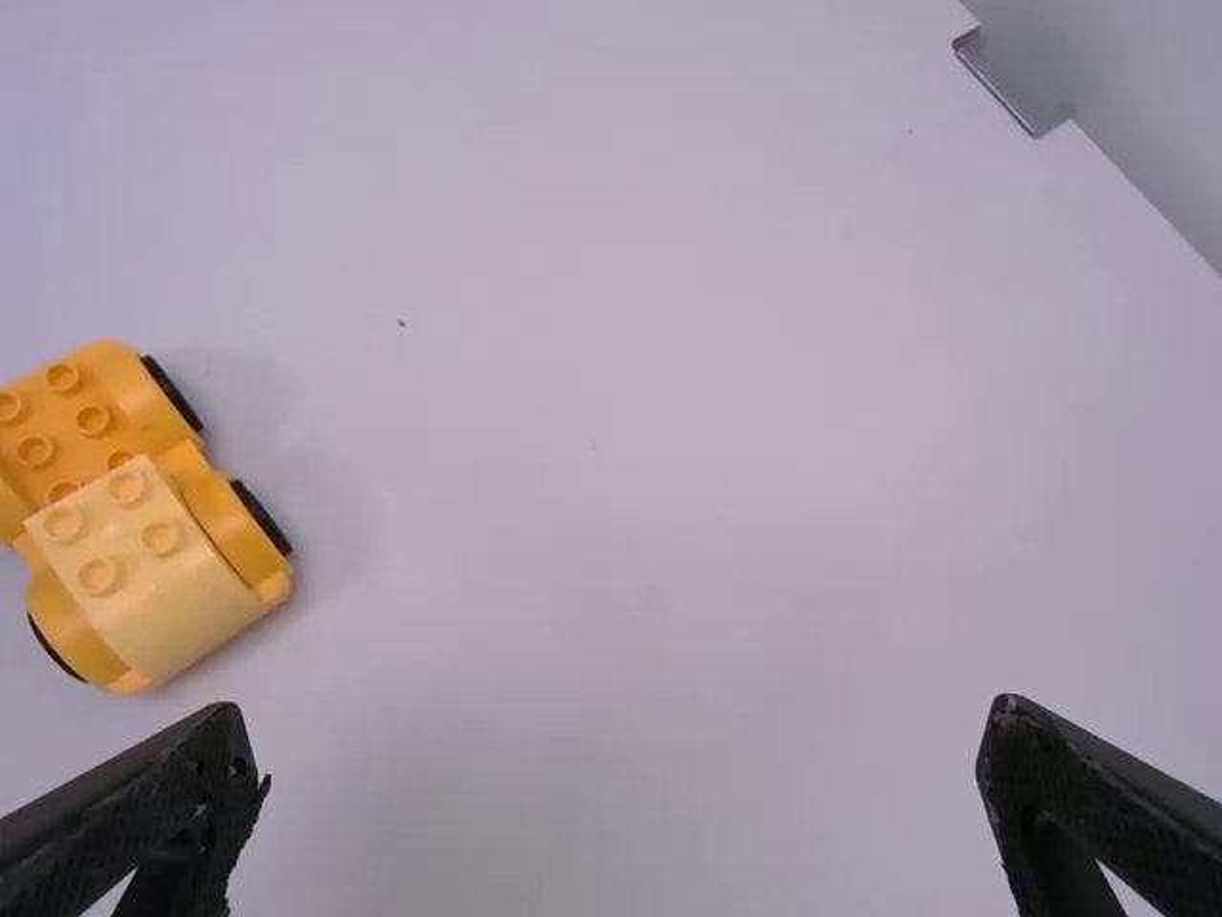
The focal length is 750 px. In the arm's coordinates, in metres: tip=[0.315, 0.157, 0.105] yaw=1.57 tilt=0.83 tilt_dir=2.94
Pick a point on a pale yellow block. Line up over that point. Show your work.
Pale yellow block: pixel (159, 593)
Spot straight below the gripper: (522, 743)
Error right in the image: about -0.095 m
Error up in the image: about 0.035 m
Image right, in the arm's axes = (cos(yaw), sin(yaw)) = (cos(1.57), sin(1.57)) = (0.001, 1.000)
Image up, in the arm's axes = (-sin(yaw), cos(yaw)) = (-1.000, 0.001)
Move = error right * image right + error up * image up = -0.095 * (0.001, 1.000) + 0.035 * (-1.000, 0.001) = (-0.035, -0.095) m
New position = tip + move = (0.315, 0.157) + (-0.035, -0.095) = (0.280, 0.062) m
Distance to move = sqrt((-0.035)^2 + (-0.095)^2) = 0.101 m
Already lined up (within 0.02 m)? 0.101 >= 0.02, so no
